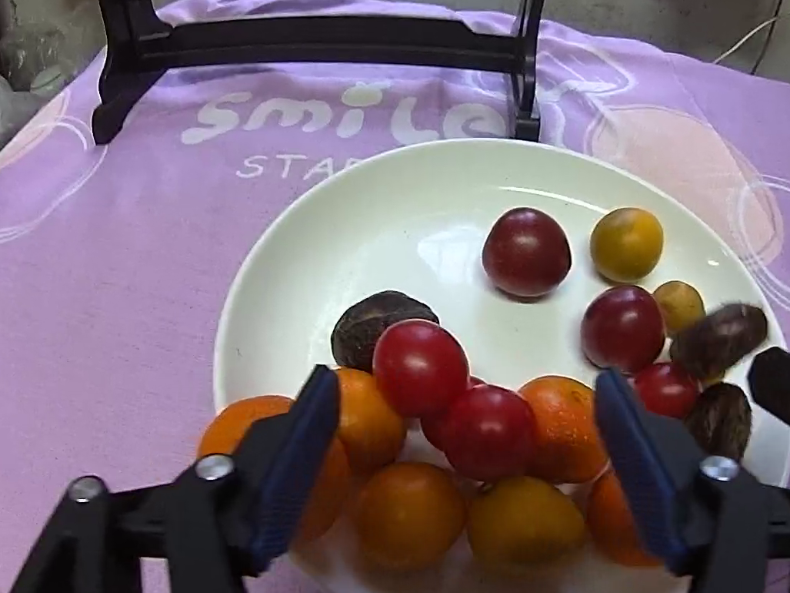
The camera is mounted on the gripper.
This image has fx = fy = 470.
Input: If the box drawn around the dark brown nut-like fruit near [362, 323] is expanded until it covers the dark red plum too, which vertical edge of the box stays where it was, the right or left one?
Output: left
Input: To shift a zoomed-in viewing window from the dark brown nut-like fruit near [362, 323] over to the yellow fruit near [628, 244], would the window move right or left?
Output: right
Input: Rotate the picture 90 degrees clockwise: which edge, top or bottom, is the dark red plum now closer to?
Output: bottom
